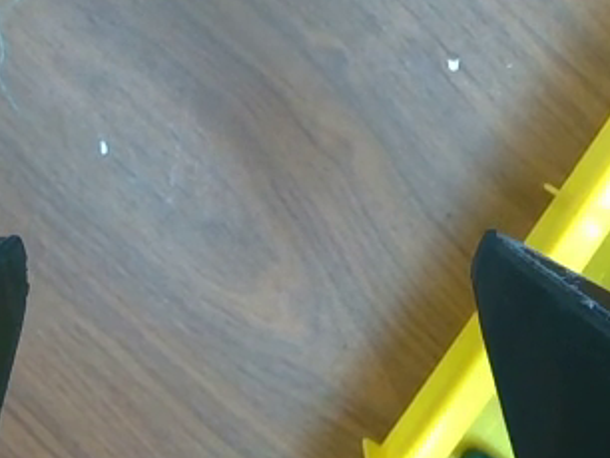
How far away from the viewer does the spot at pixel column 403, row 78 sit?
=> Judging by eye, the spot at pixel column 403, row 78 is 30.2 centimetres from the camera.
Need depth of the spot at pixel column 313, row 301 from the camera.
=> Along the camera's viewing axis, the spot at pixel column 313, row 301 is 32.3 centimetres out.
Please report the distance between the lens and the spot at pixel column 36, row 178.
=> Along the camera's viewing axis, the spot at pixel column 36, row 178 is 31.1 centimetres out.
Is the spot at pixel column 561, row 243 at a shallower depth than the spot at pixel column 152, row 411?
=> yep
